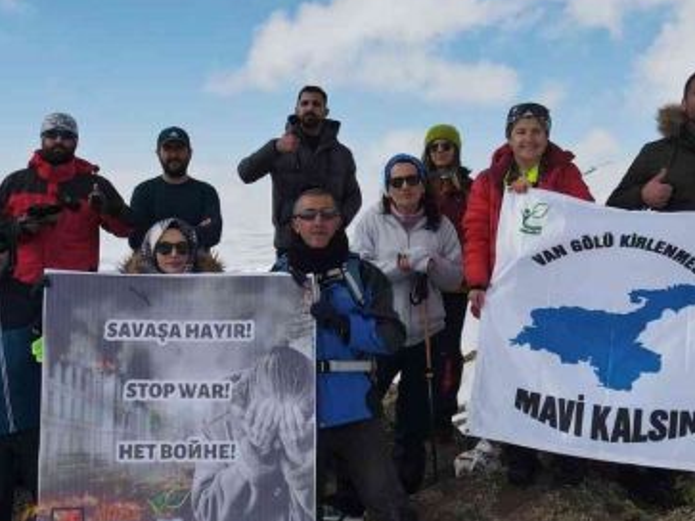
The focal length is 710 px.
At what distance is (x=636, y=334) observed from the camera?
5.81 m

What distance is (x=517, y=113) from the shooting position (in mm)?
5928

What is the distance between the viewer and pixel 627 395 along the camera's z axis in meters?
5.77

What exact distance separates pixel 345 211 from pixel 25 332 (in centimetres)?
358

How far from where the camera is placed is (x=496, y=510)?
229 inches

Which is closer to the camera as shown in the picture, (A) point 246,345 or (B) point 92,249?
(A) point 246,345

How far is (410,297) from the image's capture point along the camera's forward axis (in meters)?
6.14

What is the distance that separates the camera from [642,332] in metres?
5.80

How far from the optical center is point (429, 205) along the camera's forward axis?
20.7 ft

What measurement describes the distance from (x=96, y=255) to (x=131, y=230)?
0.46 m

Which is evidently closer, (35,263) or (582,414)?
(582,414)

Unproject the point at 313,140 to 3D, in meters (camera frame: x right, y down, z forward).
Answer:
(-0.40, -1.33, 7.79)

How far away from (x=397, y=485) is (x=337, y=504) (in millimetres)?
1376

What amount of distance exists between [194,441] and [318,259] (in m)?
1.63

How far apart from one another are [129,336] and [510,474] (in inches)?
132

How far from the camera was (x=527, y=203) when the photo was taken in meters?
5.95

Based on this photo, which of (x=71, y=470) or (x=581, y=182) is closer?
(x=71, y=470)

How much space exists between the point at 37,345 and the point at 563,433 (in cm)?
416

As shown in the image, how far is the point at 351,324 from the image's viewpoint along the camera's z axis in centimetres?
513

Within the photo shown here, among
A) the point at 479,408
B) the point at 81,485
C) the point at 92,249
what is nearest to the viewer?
the point at 81,485

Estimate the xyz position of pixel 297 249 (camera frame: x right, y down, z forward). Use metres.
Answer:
(-0.39, -0.08, 5.39)

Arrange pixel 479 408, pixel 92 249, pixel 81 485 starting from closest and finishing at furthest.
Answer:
pixel 81 485 → pixel 479 408 → pixel 92 249

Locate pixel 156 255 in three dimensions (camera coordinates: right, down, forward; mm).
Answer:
(-1494, -37, 5368)
